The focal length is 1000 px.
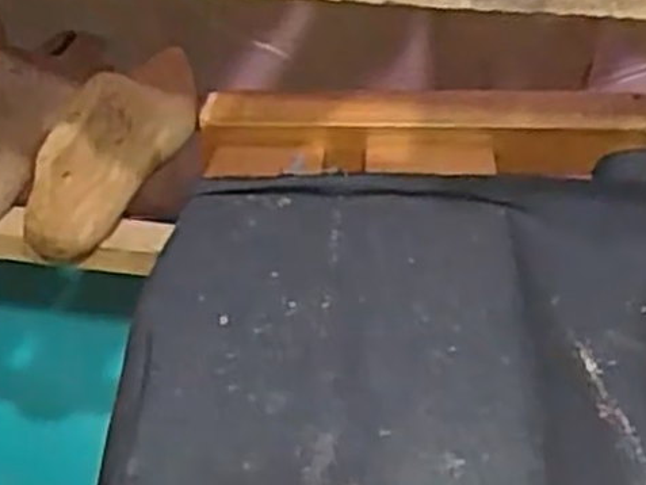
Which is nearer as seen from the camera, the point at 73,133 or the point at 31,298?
the point at 73,133

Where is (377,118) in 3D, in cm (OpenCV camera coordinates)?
(3.8, -8.8, 70.4)

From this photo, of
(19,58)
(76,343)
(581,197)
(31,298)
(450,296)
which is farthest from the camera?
(31,298)

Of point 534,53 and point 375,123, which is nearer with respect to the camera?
point 375,123

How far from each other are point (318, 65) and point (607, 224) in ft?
1.33

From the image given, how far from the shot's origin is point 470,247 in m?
0.61

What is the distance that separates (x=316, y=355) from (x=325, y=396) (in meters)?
0.03

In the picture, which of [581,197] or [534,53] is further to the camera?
[534,53]

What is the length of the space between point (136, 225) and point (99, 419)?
25.5 centimetres

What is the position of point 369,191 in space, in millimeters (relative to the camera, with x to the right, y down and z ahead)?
(30, -33, 651)

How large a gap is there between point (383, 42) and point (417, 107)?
0.24 m

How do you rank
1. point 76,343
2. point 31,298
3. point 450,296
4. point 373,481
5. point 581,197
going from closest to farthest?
point 373,481 < point 450,296 < point 581,197 < point 76,343 < point 31,298

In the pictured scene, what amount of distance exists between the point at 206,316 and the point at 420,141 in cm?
21.0

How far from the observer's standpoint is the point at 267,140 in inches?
27.96

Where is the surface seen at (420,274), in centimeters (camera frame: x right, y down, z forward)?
(5.8, 1.9, 59.5)

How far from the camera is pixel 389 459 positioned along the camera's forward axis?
0.50 metres

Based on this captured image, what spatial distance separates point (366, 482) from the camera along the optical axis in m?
0.49

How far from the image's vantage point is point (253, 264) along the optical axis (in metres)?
0.61

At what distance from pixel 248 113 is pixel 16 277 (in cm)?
41.4

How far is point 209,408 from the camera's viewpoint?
527mm

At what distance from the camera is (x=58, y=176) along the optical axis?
62.3 centimetres

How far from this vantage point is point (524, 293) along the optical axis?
1.917 feet

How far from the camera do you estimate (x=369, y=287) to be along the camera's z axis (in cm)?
59.0
